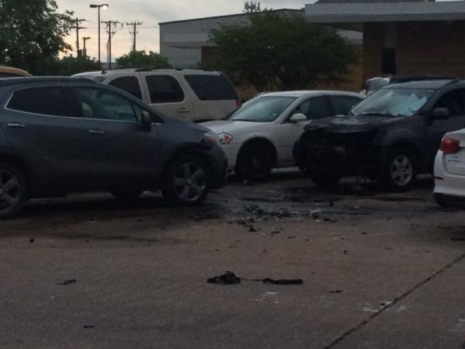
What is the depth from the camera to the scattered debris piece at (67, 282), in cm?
895.3
